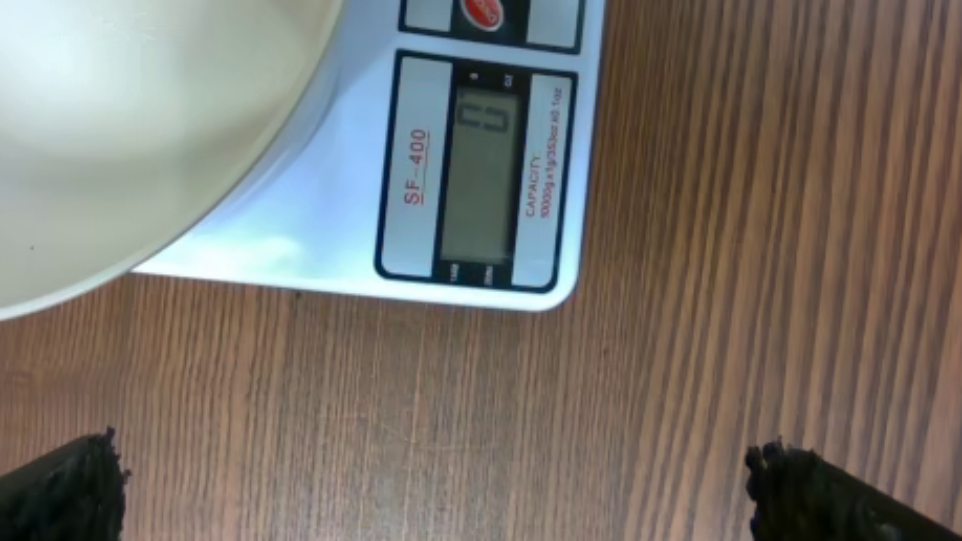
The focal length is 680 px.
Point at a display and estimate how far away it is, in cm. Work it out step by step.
Pixel: (478, 200)
Endpoints: (475, 261), (489, 93)
Span in pixels = sqrt((489 - 475)^2 + (261 - 93)^2) = 169 px
Actual span: about 5.0 cm
Distance = focal length * actual span / span in pixels = 680 * 5.0 / 169 = 20.1 cm
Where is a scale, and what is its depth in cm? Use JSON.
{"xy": [422, 204], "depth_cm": 20.2}
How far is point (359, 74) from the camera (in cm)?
19.9
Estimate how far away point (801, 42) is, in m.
0.22
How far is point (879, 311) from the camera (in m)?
0.22
